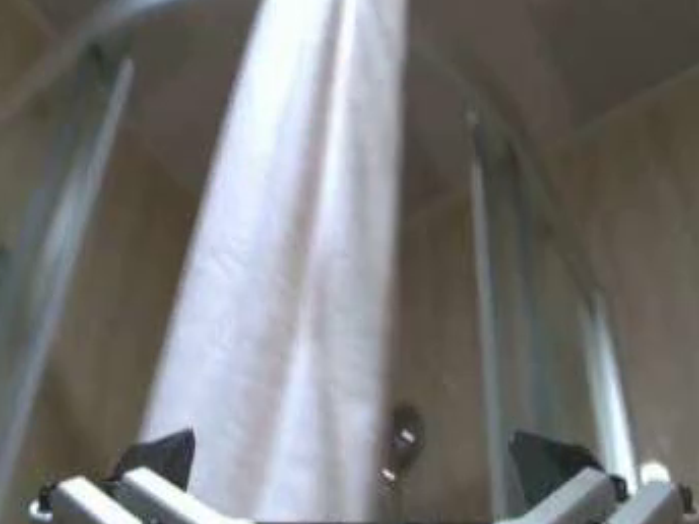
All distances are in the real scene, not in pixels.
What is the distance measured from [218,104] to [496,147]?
0.704m

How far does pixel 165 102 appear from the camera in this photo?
1.488 m

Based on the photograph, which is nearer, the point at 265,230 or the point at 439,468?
the point at 265,230

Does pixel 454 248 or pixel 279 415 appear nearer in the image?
pixel 279 415

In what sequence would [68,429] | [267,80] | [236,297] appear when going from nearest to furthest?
[236,297]
[267,80]
[68,429]

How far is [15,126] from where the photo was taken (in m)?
1.072

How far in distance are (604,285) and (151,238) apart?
975mm

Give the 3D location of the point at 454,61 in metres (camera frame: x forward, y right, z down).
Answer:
(0.955, 0.148, -0.218)

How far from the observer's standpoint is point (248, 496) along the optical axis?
43.5 centimetres

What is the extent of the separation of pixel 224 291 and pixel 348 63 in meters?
0.264

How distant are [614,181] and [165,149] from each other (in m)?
1.009

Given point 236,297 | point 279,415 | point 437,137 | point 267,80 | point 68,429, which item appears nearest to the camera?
point 279,415

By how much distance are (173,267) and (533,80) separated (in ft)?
2.849

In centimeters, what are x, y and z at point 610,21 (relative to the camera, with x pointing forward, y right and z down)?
(132.5, 51.5, -36.0)

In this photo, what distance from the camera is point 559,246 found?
44.27 inches

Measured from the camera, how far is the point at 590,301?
1214mm

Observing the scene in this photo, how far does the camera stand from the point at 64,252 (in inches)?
29.62

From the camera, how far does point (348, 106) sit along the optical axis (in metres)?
0.686

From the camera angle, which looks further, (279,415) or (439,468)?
(439,468)

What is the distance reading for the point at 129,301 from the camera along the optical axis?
141.7cm

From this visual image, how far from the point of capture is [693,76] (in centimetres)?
137.9

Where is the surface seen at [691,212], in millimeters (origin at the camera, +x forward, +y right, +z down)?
(1261, 635, -72)

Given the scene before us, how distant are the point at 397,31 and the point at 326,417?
18.66 inches
